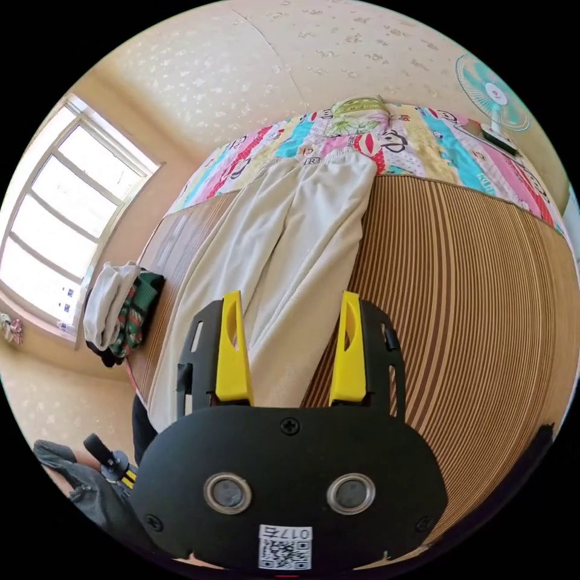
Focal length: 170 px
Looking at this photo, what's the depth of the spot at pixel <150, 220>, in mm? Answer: The spot at pixel <150, 220> sits about 1144 mm away.
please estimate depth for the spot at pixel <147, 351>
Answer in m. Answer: Maybe 0.461 m.
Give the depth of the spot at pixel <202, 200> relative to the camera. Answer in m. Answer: I'd say 0.675 m.
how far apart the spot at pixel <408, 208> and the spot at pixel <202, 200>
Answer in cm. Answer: 82.8 cm
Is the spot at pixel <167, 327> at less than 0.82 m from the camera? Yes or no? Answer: Yes.
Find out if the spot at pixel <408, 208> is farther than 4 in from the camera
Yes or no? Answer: Yes.
